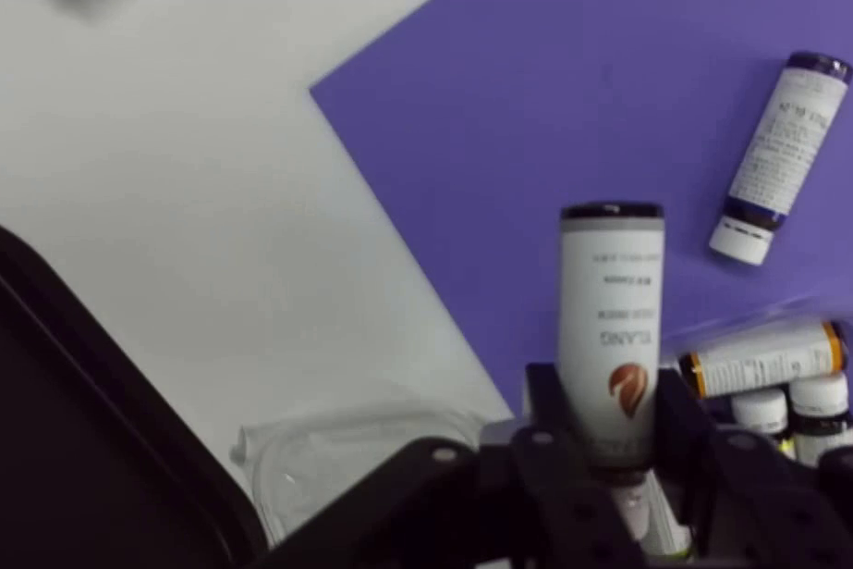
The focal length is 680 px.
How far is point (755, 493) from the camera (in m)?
0.104
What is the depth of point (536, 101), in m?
0.282
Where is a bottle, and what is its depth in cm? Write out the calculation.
Location: (610, 318)
Opposite edges: (605, 467), (613, 204)
Span in the image = sqrt((613 - 605)^2 + (467 - 204)^2) = 263 px
True span: about 5.8 cm
Depth = focal length * true span / span in the image = 680 * 5.8 / 263 = 15.0 cm
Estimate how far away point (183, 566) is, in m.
0.327
